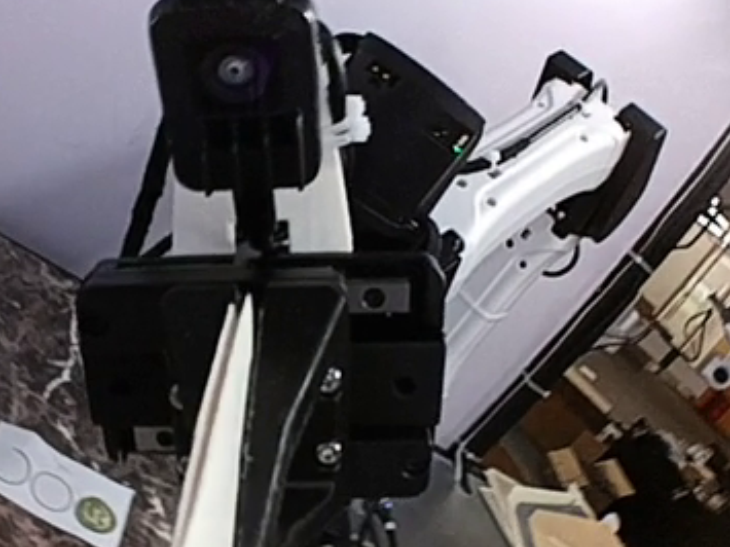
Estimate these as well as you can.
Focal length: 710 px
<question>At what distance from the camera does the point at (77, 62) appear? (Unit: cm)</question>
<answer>66.4cm.</answer>
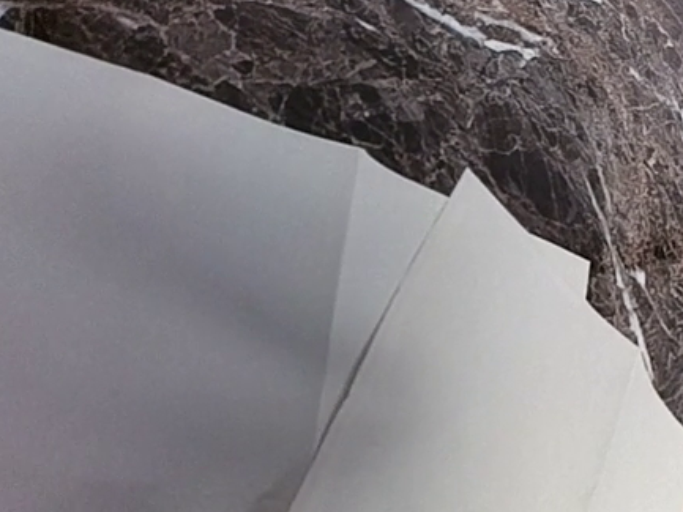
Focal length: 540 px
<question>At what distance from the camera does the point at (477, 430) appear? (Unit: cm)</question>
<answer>13.7cm.</answer>
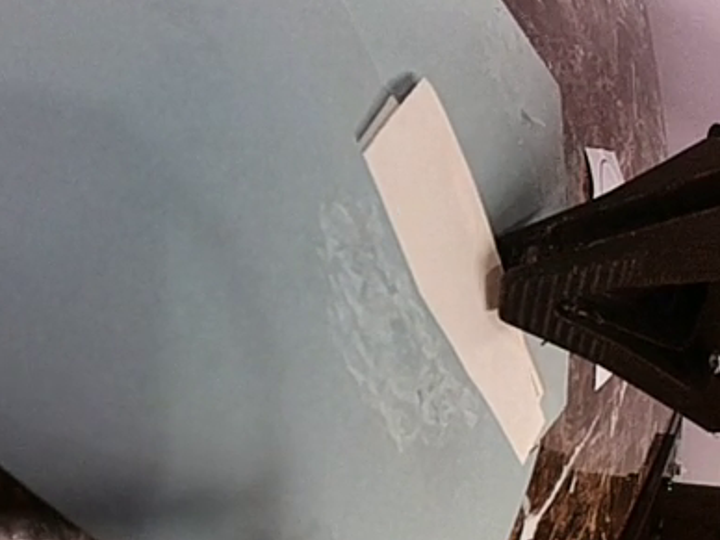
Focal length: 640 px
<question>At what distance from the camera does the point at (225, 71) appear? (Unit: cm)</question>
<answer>10.0cm.</answer>
